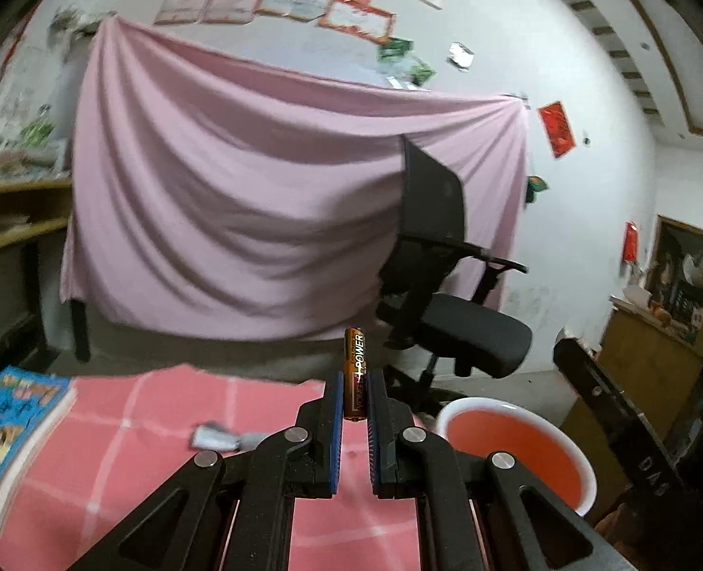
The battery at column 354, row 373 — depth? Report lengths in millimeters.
The battery at column 354, row 373 sits about 114mm away.
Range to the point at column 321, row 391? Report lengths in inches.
The depth is 12.7in.
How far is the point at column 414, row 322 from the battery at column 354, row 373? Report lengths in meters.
Somewhere around 0.593m.
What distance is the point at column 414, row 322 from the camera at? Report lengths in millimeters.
About 685mm.
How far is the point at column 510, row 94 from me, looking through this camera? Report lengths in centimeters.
Close to 107.4cm.
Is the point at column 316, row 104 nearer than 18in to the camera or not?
no
